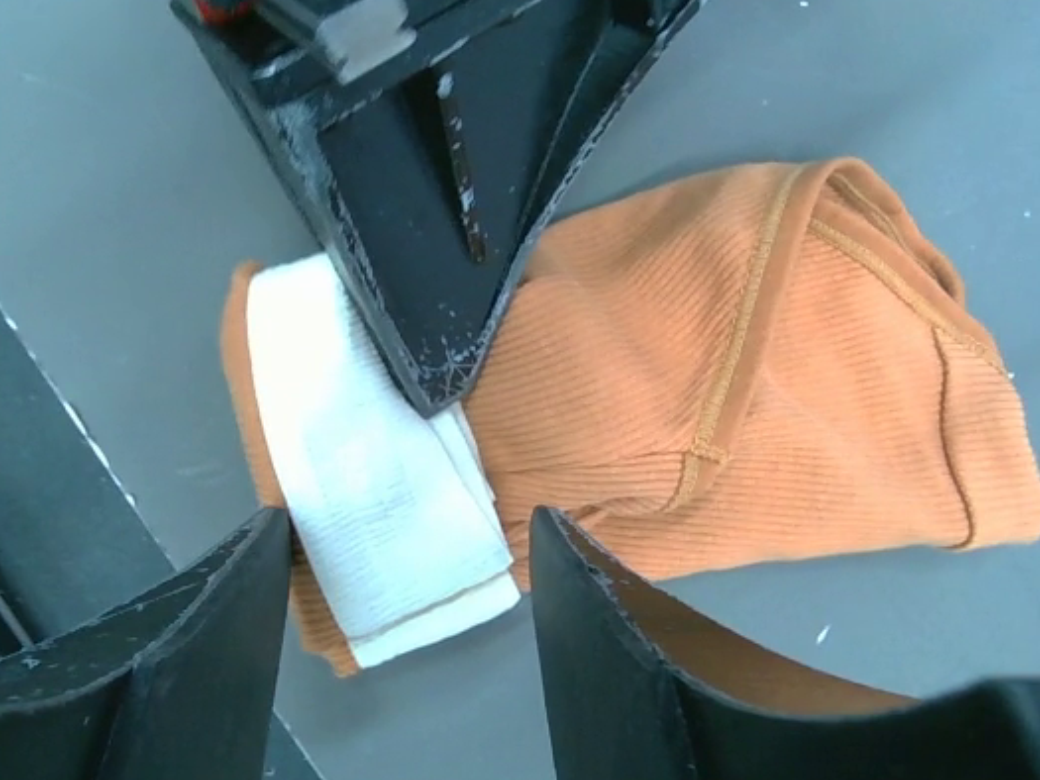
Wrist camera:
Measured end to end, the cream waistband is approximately 80mm.
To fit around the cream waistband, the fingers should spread 39mm.
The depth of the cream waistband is 151mm.
